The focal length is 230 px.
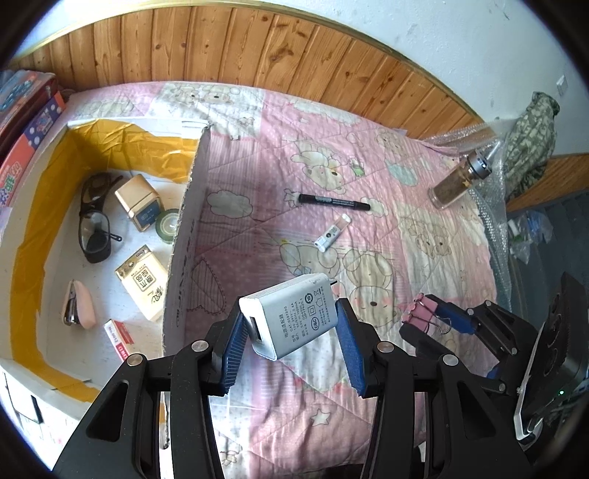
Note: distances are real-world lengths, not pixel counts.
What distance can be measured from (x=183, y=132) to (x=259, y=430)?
360 millimetres

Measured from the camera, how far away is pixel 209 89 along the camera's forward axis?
1.341 ft

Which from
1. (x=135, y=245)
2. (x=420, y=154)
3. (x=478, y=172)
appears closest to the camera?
(x=135, y=245)

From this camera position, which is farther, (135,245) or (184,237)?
(135,245)

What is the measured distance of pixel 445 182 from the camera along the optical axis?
457 mm

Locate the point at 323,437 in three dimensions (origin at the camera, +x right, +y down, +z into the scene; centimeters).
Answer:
(4.2, 25.3, 21.6)

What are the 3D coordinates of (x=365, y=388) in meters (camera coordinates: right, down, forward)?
(0.025, 0.049, 0.063)

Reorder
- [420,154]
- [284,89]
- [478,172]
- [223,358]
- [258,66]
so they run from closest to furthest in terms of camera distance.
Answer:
1. [223,358]
2. [478,172]
3. [258,66]
4. [284,89]
5. [420,154]

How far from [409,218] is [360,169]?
147mm

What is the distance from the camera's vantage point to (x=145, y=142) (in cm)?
22.2

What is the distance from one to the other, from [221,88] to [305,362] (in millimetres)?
559

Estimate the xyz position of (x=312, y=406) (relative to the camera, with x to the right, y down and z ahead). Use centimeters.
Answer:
(2.7, 20.5, 23.3)

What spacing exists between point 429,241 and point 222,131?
0.47 m

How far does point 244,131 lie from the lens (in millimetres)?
379

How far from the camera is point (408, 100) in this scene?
0.49 m

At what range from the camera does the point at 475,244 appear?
49.9 centimetres

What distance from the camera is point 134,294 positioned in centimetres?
20.3

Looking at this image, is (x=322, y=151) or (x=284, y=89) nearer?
(x=322, y=151)

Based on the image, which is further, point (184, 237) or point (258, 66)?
point (258, 66)

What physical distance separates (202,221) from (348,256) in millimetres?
219

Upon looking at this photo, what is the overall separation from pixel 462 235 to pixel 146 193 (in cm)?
69.0

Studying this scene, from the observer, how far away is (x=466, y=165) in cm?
38.7

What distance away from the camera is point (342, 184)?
0.40 meters
